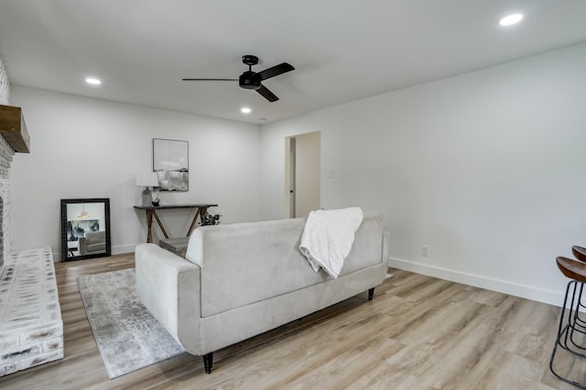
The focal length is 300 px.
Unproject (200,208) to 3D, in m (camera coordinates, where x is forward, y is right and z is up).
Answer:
(5.23, -1.62, -0.24)

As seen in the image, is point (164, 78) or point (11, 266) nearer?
point (11, 266)

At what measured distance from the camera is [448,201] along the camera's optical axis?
3490mm

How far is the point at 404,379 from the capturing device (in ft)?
5.51

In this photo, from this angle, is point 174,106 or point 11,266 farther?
point 174,106

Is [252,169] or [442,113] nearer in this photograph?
[442,113]

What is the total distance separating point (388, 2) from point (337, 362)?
240 cm

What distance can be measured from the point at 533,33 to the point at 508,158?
44.9 inches

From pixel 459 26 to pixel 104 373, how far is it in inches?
135

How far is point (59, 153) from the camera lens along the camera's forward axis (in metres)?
4.16

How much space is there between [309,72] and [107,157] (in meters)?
3.31

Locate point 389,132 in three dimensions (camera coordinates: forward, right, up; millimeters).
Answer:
(4044, 1308, 844)

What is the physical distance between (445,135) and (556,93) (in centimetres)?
102

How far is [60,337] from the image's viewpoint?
6.10 feet

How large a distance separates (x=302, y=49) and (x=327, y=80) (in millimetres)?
887

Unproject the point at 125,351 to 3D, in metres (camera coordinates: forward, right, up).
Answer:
(1.93, -1.07, -1.00)

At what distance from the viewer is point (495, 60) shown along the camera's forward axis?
2985 mm

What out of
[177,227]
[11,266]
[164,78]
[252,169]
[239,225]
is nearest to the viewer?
[239,225]

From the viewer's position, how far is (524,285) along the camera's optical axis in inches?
115

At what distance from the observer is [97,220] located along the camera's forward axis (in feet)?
14.5

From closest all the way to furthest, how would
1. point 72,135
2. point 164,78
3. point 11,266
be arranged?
point 11,266 < point 164,78 < point 72,135

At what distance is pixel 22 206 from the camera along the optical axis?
12.9ft

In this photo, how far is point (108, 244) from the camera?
4.46 meters
